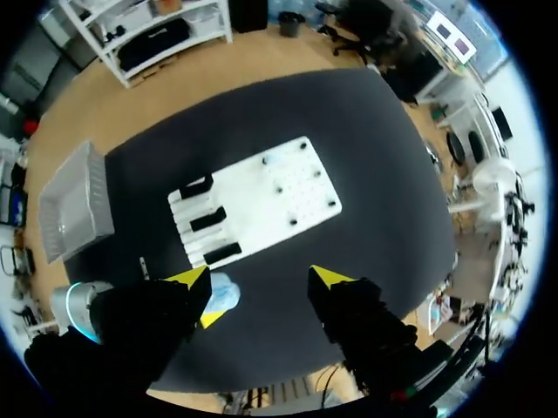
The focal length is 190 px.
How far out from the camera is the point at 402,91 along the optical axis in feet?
4.03

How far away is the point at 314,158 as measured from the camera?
341 millimetres

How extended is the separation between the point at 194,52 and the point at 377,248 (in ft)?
6.73

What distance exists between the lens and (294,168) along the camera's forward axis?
33.6 cm

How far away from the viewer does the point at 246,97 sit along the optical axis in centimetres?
36.3

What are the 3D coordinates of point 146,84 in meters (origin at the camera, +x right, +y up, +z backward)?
(-1.135, 1.129, -1.189)

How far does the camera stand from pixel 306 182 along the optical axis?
1.094 feet

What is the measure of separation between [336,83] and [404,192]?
322mm

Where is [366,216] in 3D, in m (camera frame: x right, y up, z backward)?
(0.200, -0.026, -0.334)

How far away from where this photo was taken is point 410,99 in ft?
4.10

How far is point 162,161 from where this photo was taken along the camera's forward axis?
336mm

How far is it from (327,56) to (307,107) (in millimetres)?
1600

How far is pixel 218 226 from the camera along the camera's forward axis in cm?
31.5

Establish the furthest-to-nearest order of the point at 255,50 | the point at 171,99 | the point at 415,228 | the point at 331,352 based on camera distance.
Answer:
the point at 255,50 > the point at 171,99 > the point at 415,228 > the point at 331,352

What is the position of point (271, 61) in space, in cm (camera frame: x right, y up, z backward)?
(3.8, 122.7, -124.7)

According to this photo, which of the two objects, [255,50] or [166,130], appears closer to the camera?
[166,130]

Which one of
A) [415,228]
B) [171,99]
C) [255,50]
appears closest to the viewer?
[415,228]

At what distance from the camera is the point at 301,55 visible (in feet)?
4.17

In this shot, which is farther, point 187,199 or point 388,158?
point 388,158

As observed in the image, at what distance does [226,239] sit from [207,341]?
227 mm

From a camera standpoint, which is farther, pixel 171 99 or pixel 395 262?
pixel 171 99

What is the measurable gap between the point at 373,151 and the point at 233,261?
376 mm

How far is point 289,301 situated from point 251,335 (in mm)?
104
